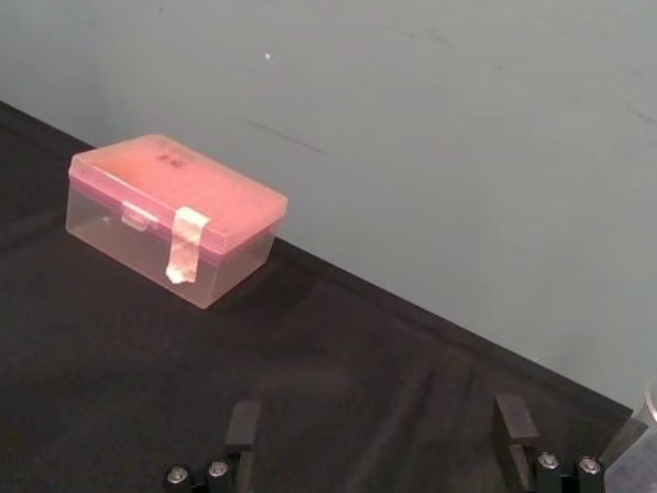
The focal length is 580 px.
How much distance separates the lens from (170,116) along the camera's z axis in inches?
30.59

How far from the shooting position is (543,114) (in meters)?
0.609

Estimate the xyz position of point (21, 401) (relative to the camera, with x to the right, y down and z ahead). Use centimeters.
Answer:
(-13.8, 7.0, 26.5)

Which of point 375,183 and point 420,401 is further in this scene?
point 375,183

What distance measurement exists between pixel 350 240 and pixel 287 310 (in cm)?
37.8

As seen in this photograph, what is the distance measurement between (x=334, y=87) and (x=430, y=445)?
472 millimetres

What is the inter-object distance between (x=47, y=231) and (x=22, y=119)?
0.177m

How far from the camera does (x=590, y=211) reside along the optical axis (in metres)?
0.631

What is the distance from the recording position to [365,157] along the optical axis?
70.1cm

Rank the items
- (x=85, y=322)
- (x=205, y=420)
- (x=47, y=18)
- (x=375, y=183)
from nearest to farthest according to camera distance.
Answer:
1. (x=205, y=420)
2. (x=85, y=322)
3. (x=375, y=183)
4. (x=47, y=18)

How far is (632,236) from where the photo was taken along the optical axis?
62.5 centimetres

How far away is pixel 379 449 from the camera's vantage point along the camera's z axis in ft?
1.006

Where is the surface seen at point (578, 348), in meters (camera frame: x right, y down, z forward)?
(0.305, 0.125, 0.699)

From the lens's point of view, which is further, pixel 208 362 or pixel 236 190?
pixel 236 190

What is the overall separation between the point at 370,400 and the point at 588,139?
0.421 metres

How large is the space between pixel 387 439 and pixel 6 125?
1.293ft

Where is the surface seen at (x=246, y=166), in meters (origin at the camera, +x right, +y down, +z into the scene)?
(-0.108, -0.107, 0.765)

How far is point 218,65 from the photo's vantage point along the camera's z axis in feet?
2.372

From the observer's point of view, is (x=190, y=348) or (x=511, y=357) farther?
(x=511, y=357)

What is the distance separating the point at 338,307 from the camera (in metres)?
0.402

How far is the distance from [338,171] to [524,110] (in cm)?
23.4

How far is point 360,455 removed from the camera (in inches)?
11.77

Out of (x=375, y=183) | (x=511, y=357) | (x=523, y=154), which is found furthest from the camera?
(x=375, y=183)
